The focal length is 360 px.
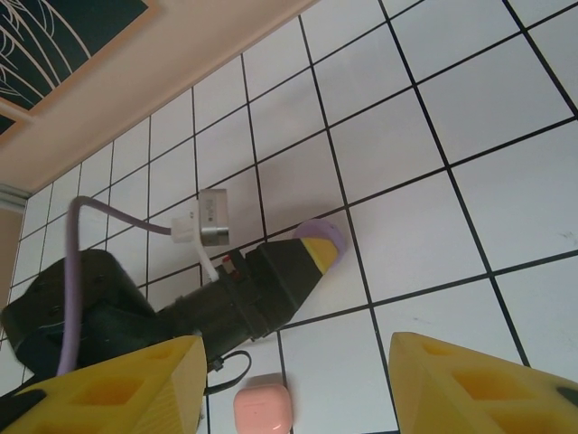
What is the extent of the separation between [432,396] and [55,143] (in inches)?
31.96

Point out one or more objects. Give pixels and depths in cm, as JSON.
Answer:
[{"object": "lavender case", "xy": [323, 233], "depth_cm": 32.2}]

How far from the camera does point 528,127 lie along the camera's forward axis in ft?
0.96

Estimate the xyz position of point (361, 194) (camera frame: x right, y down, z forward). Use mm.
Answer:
(73, -26, 355)

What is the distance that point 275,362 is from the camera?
1.147 ft

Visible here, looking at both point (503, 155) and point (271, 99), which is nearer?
point (503, 155)

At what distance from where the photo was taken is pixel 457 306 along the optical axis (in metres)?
0.28

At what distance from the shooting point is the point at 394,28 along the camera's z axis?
15.50 inches

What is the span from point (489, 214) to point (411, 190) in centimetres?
6.9

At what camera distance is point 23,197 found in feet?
2.67

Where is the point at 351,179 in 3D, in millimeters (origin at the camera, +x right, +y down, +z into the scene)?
(65, -42, 366)

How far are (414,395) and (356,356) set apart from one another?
250 millimetres

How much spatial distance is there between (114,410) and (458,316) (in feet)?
0.91

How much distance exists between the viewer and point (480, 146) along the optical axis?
0.31 m

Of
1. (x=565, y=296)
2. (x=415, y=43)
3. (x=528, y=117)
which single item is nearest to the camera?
(x=565, y=296)

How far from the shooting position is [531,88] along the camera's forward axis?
300 millimetres

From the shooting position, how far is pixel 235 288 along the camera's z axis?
254 millimetres

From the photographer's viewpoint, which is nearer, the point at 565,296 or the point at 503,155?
the point at 565,296
